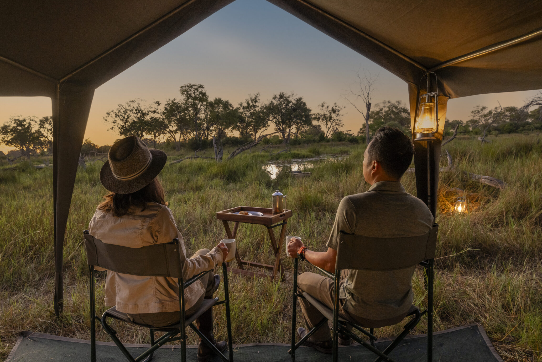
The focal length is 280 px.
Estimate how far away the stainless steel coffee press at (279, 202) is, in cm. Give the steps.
Edges: (278, 189), (278, 213)
Actual size ≈ 25.9 cm
Size in the image = 213 - 189 = 24 px
Depth = focal length × actual size / size in the image = 280 × 25.9 / 24 = 302.2 cm
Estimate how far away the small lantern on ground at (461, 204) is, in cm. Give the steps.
Edges: (460, 196), (460, 213)
Actual size ≈ 25.8 cm
Size in the image = 213 - 196 = 17 px
Depth = focal length × actual size / size in the image = 280 × 25.8 / 17 = 424.9 cm
